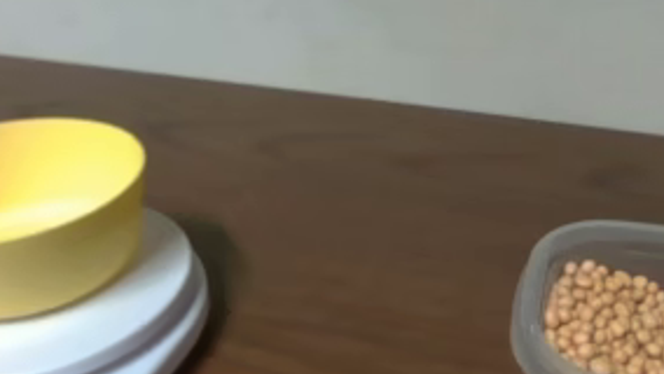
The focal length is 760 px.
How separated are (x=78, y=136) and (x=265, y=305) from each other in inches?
4.95

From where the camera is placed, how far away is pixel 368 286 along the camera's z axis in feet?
1.361

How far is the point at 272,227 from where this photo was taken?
475 millimetres

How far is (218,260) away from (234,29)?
27.3 centimetres

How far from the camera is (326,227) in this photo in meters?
0.472

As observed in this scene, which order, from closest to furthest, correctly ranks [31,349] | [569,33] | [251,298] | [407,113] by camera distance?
[31,349] < [251,298] < [569,33] < [407,113]

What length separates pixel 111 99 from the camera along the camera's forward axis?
0.663 meters

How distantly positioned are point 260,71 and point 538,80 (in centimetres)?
23.6

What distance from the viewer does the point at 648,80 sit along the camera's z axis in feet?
1.833

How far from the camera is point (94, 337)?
33.0 cm

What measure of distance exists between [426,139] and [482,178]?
2.95 inches

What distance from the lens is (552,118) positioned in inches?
23.60

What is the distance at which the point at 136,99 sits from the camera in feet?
2.171

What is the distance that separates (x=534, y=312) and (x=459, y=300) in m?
0.123

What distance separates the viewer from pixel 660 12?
534 millimetres

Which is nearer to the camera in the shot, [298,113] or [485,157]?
[485,157]

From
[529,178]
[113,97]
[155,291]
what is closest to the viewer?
[155,291]

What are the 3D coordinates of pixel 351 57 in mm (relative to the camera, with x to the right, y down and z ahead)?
(19, -106, 635)

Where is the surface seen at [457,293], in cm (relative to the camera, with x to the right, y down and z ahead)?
(6.9, 5.8, 40.5)

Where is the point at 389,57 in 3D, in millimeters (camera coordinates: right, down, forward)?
(49, -105, 624)

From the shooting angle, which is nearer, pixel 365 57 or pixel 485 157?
pixel 485 157

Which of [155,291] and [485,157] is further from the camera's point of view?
[485,157]

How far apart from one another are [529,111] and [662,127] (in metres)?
0.106
